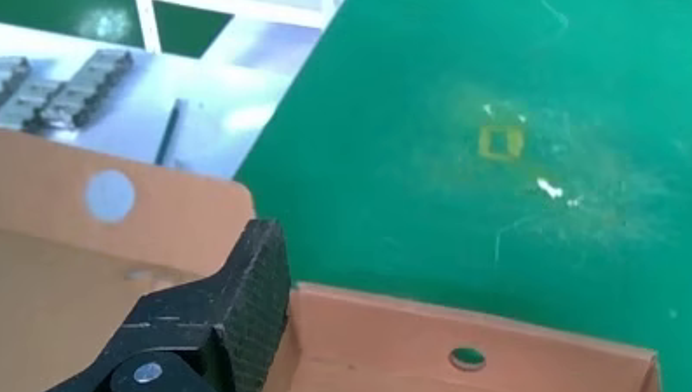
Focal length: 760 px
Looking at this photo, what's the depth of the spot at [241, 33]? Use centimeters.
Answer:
182.7 centimeters
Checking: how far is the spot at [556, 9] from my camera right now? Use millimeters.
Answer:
670 millimeters
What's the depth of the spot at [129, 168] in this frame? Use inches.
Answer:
14.6 inches
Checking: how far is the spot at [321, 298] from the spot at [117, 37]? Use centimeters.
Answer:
186.4 centimeters
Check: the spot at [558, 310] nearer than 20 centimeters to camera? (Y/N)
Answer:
N
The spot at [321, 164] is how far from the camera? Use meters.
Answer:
0.510 meters
